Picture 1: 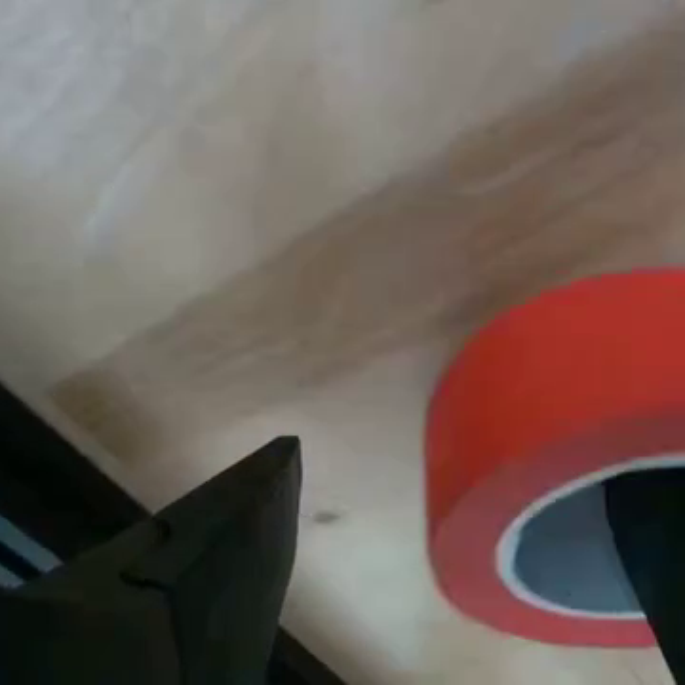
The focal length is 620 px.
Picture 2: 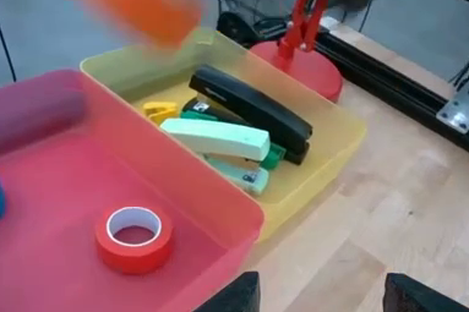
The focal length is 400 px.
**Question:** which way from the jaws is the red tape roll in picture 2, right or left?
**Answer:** left

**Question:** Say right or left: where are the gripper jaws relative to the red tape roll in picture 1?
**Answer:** left

